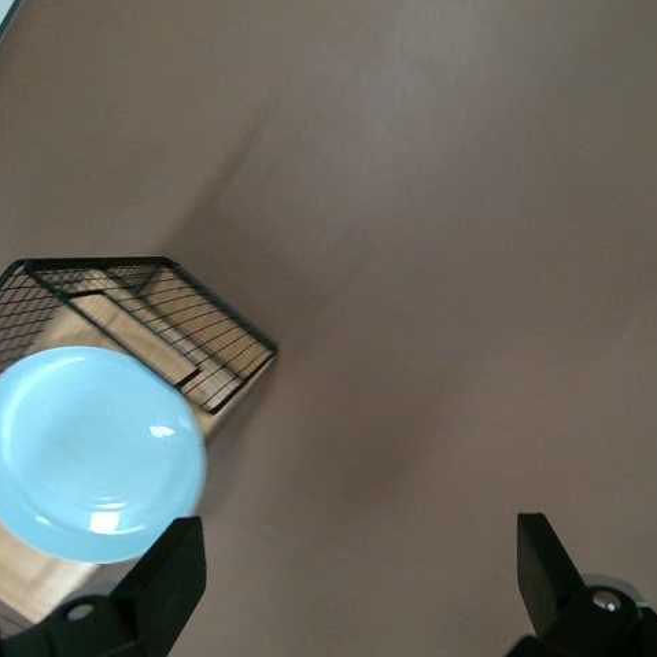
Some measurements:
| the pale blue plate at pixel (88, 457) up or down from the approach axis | down |
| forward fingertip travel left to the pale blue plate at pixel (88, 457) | 271mm |
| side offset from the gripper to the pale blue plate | 243mm left |
